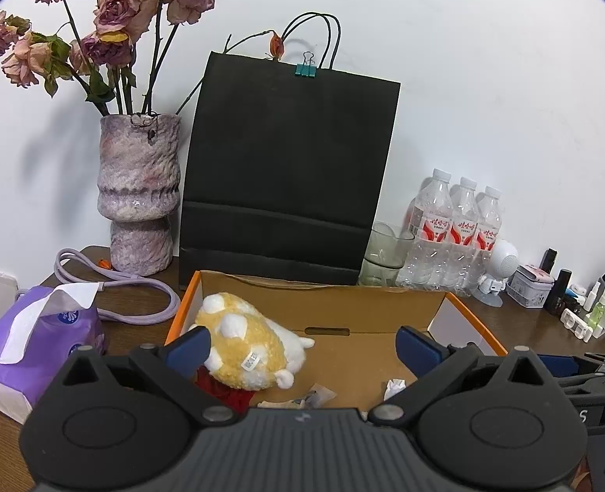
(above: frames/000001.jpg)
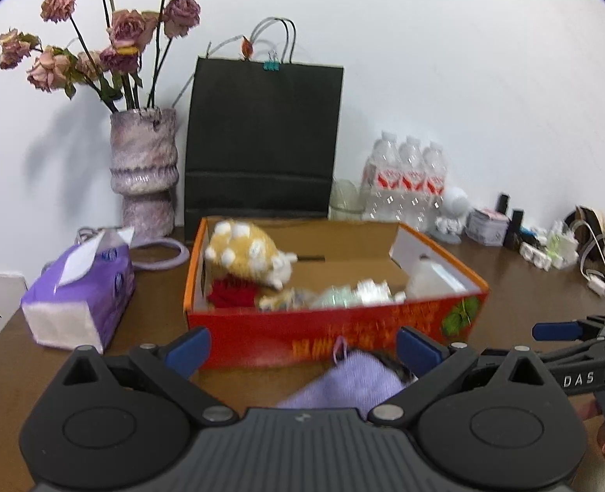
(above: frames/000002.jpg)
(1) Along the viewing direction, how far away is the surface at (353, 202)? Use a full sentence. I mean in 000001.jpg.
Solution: From the lens, the surface at (353, 202) is about 36.8 centimetres away.
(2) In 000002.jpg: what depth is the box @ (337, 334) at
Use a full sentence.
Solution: The distance from the camera to the box @ (337, 334) comes out to 25.1 centimetres.
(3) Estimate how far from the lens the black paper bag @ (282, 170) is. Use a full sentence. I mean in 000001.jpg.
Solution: The black paper bag @ (282, 170) is at a depth of 35.6 centimetres.
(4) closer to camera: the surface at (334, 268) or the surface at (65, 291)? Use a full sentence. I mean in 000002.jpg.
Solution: For the surface at (334, 268) versus the surface at (65, 291), closer to the camera is the surface at (65, 291).
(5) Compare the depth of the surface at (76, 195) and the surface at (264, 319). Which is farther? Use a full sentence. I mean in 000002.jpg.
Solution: Of the pair the surface at (76, 195) and the surface at (264, 319), the one farther out is the surface at (76, 195).
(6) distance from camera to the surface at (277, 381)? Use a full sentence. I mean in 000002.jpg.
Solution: The surface at (277, 381) lies at roughly 24.1 centimetres from the camera.
